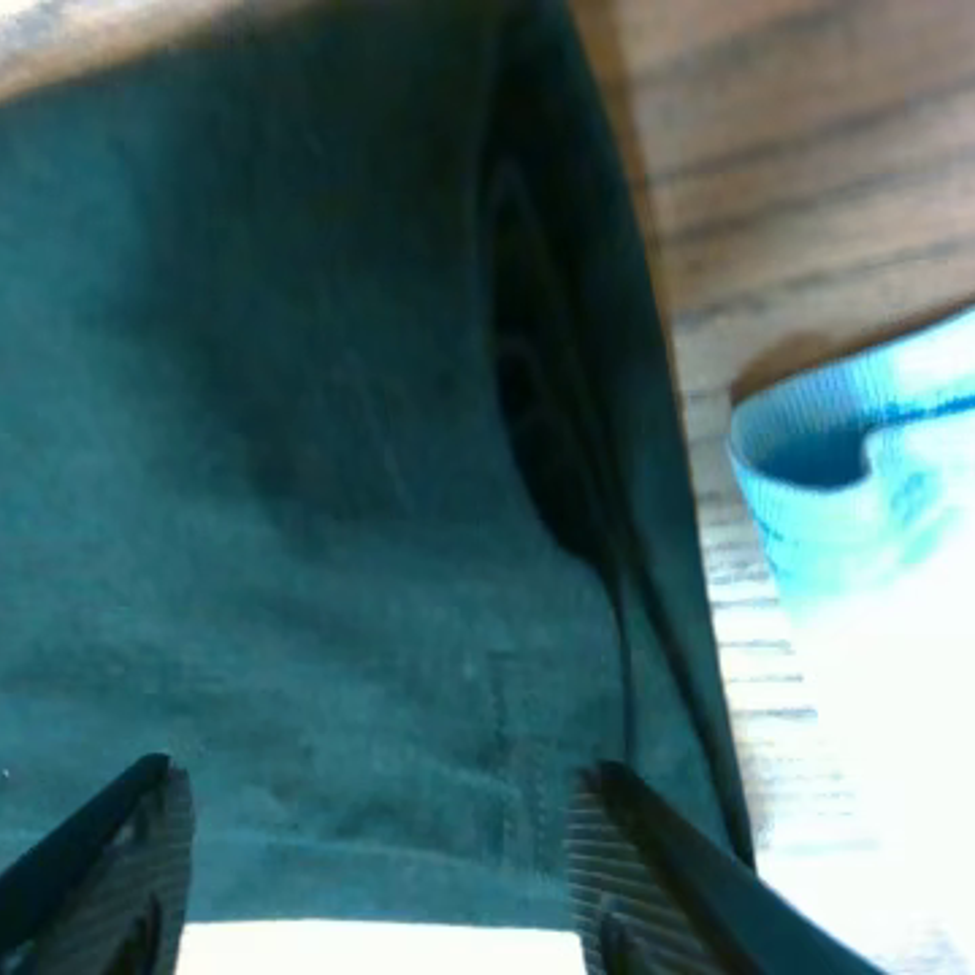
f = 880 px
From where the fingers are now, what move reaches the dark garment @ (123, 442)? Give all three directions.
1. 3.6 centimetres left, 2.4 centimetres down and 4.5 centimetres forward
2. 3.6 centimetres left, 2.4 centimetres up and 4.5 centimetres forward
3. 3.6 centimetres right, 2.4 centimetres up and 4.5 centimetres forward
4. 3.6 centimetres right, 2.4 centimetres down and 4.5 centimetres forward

2.

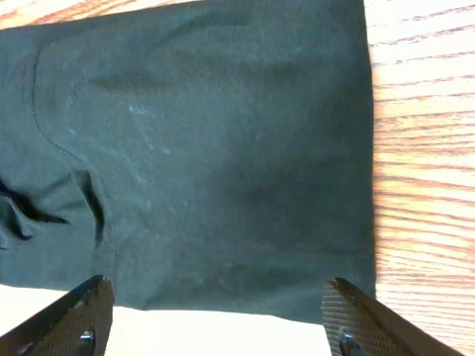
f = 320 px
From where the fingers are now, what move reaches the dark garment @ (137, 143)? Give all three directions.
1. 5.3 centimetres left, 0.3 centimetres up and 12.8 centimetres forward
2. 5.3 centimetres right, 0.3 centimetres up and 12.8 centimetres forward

1.

